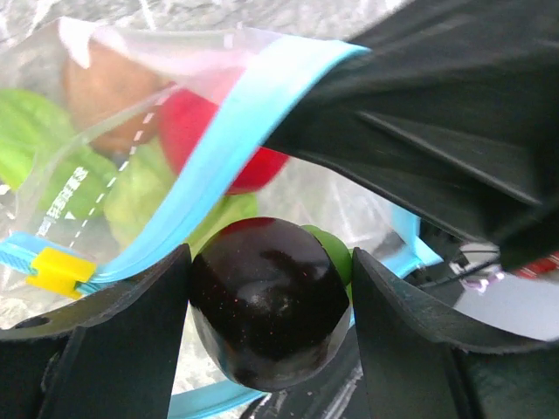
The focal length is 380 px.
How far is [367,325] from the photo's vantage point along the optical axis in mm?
116

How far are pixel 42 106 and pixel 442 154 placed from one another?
272 mm

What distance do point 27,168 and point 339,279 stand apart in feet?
0.759

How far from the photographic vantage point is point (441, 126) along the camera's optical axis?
0.294ft

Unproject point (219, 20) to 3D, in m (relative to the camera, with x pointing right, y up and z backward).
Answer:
(-0.056, 0.176, -0.352)

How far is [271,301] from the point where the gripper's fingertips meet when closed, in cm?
3.4

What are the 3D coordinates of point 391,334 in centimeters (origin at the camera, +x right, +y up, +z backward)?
(2.7, -3.0, -9.0)

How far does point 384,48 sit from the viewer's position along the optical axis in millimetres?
82

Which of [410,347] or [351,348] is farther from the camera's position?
[351,348]

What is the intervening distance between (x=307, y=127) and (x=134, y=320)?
0.213 ft

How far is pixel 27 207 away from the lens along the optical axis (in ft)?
0.830

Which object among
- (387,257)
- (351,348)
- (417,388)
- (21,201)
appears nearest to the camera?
(417,388)

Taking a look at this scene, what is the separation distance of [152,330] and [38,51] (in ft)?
0.864

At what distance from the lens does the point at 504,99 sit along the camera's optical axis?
79mm

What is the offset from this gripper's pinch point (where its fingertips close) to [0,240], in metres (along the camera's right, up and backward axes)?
(-0.189, -0.003, -0.111)

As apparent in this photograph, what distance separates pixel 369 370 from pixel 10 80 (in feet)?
0.952

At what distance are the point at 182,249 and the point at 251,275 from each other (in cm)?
3.1

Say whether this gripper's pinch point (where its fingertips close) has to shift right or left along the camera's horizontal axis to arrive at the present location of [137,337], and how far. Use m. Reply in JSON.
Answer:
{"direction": "left", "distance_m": 0.032}

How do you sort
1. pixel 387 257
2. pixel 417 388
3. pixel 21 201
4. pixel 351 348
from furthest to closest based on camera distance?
1. pixel 387 257
2. pixel 351 348
3. pixel 21 201
4. pixel 417 388

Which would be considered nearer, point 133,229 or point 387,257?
point 133,229

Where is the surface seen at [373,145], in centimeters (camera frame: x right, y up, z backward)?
(2.5, 1.7, -10.1)

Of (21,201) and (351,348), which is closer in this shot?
(21,201)

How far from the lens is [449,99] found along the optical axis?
3.25 inches

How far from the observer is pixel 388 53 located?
8.1 cm

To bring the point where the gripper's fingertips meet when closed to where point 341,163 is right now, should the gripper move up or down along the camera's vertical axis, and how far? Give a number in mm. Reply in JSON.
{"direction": "up", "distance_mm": 32}

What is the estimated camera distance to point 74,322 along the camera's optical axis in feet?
0.249

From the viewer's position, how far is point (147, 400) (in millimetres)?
98
